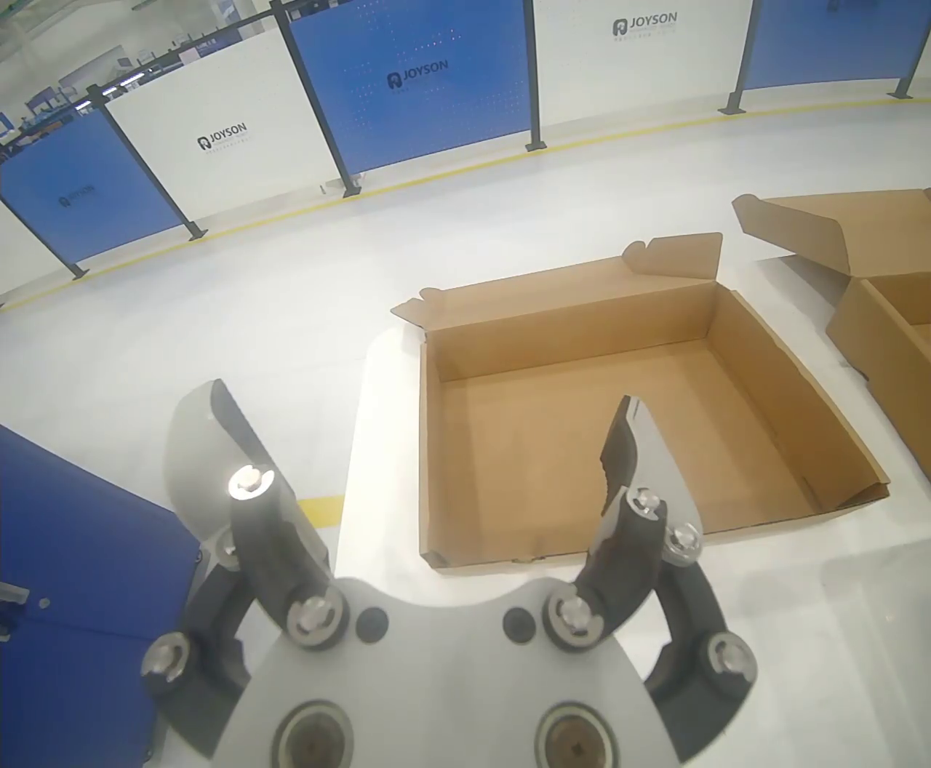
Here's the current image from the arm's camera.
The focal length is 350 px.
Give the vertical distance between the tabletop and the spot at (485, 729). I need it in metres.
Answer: about 0.245 meters
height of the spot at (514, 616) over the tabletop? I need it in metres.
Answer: about 0.239 meters
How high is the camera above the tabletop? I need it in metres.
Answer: about 0.313 meters
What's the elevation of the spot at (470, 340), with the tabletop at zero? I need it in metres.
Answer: about 0.047 meters
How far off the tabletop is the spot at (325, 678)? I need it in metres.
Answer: about 0.247 meters
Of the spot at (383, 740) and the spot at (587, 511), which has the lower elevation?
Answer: the spot at (587, 511)
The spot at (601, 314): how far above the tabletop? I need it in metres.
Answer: about 0.049 meters
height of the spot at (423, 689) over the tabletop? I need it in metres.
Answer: about 0.246 meters
